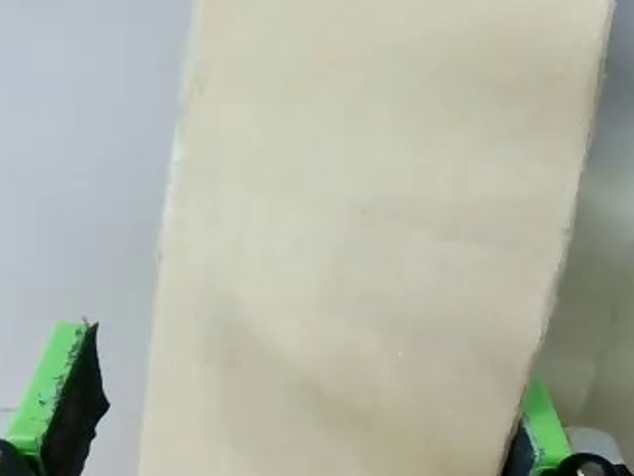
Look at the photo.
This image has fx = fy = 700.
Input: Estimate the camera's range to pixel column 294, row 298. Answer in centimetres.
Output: 15.6cm
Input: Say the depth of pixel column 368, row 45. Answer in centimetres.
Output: 13.9cm
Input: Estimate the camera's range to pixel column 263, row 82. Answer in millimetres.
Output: 158mm
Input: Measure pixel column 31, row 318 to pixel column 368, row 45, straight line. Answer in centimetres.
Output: 31.1cm
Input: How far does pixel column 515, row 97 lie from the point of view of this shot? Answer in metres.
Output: 0.120m
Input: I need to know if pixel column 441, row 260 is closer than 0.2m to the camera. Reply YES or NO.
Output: YES
